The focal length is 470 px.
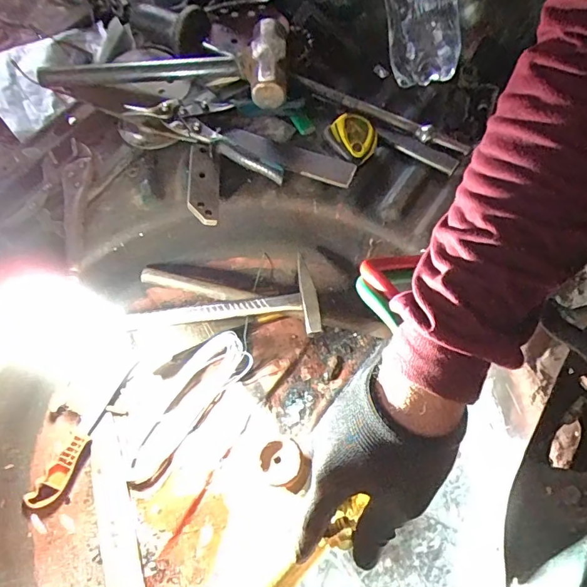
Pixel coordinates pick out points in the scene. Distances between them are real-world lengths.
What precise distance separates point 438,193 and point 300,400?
331mm

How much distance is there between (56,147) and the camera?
0.643m

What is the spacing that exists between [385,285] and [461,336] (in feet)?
0.402

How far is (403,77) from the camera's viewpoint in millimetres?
682

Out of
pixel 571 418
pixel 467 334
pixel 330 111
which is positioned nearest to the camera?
pixel 467 334

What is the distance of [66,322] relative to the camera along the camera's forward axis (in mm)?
594

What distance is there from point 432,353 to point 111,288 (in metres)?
0.511

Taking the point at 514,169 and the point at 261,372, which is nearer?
the point at 514,169

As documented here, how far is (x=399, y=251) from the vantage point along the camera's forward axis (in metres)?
0.621

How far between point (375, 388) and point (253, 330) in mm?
384

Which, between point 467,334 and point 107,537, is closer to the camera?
point 467,334

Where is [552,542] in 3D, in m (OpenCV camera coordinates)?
(0.138, 0.133, 0.250)

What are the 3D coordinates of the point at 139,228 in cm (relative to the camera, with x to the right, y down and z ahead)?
(-20.3, -8.5, 61.5)

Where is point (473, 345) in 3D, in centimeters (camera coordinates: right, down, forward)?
(10.5, 3.0, 27.2)

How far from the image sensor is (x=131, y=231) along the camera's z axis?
613 millimetres

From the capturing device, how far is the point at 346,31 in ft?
2.308

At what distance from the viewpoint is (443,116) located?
2.126 feet

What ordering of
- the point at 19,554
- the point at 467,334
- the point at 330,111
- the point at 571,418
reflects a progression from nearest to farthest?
the point at 467,334
the point at 571,418
the point at 19,554
the point at 330,111

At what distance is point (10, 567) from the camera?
1.688 feet

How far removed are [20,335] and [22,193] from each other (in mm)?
191

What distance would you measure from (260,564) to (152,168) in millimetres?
524

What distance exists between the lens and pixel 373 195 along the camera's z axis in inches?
24.55

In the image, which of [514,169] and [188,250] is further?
[188,250]
